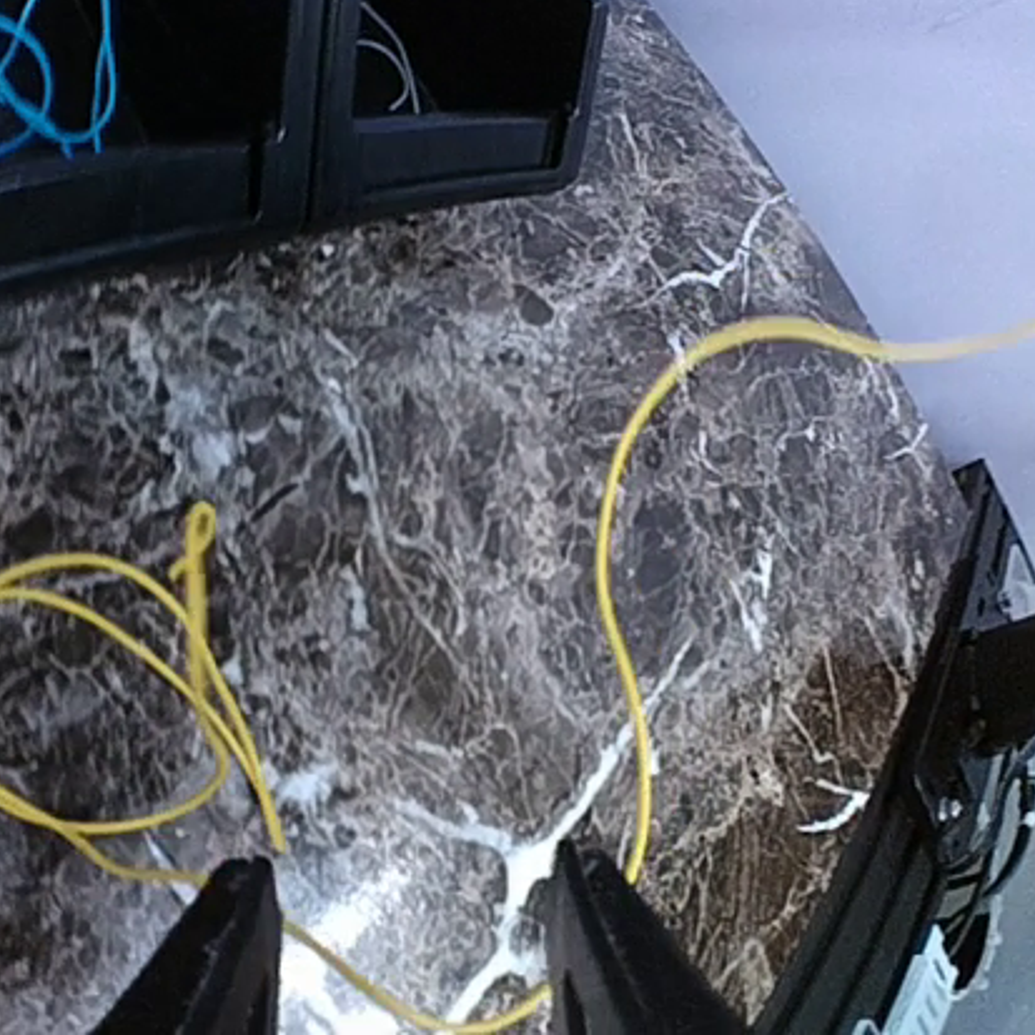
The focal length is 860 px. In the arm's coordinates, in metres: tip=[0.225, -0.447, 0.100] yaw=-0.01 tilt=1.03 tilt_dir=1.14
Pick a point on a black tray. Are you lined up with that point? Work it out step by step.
Black tray: at (201, 171)
Where the gripper would land if it went straight down: (176, 870)
Error right in the image ≈ -0.023 m (measured parallel to the ground, though from here the point appears right of the landing spot)
Error up in the image ≈ 0.139 m
Image right, in the arm's axes = (cos(yaw), sin(yaw)) = (cos(-0.01), sin(-0.01)) = (1.000, -0.010)
Image up, in the arm's axes = (-sin(yaw), cos(yaw)) = (0.010, 1.000)
Move = error right × image right + error up × image up = -0.023 × (1.000, -0.010) + 0.139 × (0.010, 1.000) = (-0.022, 0.139) m
Target = tip + move = (0.225, -0.447) + (-0.022, 0.139) = (0.203, -0.308) m
Length of the move = √((-0.022)² + 0.139²) = 0.141 m
Lined up (within 0.02 m)? 0.141 ≥ 0.02, so no
